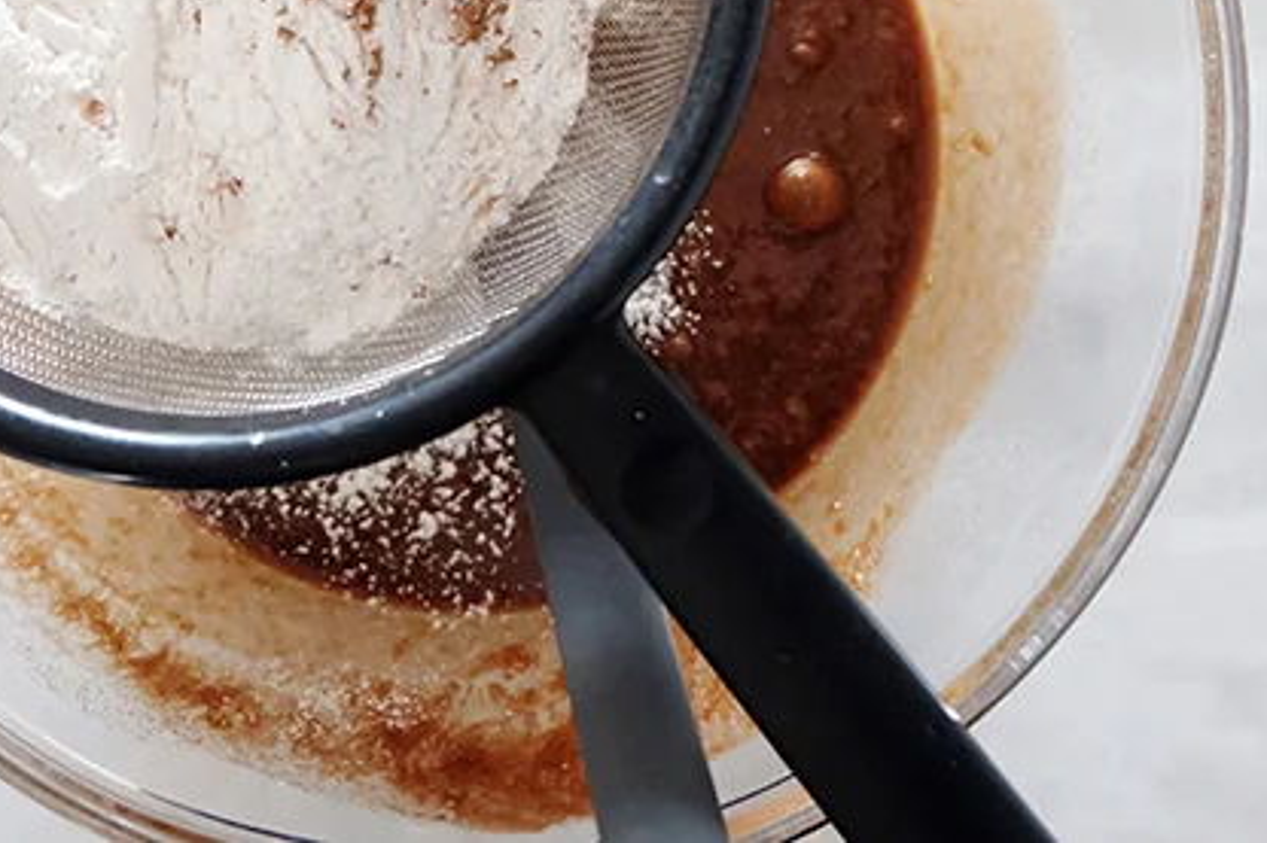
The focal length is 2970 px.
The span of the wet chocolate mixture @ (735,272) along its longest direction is 13.8cm.
